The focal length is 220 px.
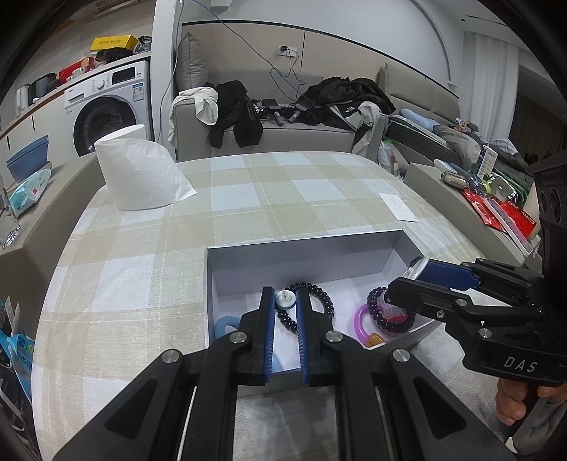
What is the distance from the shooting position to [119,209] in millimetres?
283

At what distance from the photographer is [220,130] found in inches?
38.35

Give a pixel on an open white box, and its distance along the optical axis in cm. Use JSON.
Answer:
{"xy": [301, 255], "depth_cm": 18.0}

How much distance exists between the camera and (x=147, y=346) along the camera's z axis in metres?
0.14

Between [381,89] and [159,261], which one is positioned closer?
[159,261]

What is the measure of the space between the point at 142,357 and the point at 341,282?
20.2 cm

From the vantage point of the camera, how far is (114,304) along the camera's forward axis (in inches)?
6.54

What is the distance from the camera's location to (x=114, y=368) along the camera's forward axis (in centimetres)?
12.0

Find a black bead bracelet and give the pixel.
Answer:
[321, 294]

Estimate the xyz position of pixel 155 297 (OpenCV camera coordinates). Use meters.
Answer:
(-0.124, 0.054, 0.182)

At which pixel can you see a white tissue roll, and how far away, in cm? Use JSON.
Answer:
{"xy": [138, 170], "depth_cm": 25.6}

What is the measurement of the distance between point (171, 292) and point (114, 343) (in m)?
0.08

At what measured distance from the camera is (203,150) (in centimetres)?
101.6

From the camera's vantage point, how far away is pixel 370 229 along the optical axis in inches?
11.60

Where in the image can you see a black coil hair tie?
[390,321]

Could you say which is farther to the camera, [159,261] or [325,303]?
[159,261]

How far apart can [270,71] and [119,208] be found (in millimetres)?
1628

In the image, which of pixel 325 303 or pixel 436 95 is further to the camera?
pixel 436 95

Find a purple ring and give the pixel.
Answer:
(358,327)

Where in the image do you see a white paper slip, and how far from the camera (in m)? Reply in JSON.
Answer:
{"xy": [399, 207], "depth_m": 0.350}

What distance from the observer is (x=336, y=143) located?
1239 millimetres

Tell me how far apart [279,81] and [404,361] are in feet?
5.97

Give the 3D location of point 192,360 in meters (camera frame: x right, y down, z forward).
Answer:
(-0.034, 0.044, 0.068)
